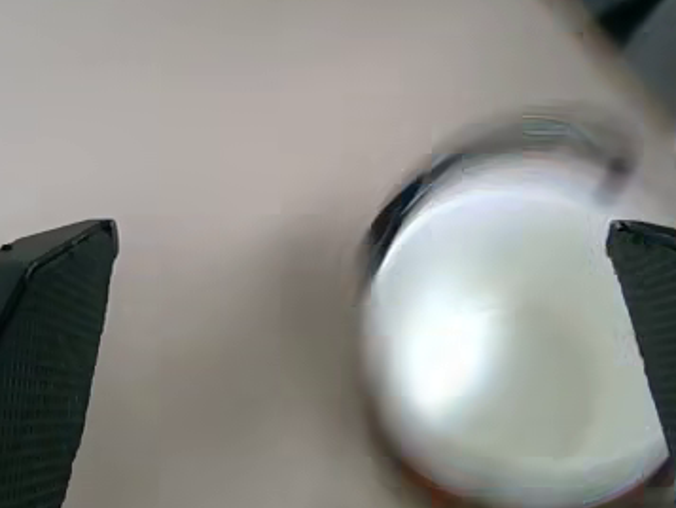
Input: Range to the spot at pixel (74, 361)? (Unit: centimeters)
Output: 8.6 centimeters
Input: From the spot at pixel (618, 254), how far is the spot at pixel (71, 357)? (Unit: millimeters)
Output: 73 millimeters
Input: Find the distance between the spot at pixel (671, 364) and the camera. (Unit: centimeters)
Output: 9.4 centimeters
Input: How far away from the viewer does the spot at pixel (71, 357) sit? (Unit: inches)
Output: 3.3 inches
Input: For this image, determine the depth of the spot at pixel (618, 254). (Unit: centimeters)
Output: 10.6 centimeters
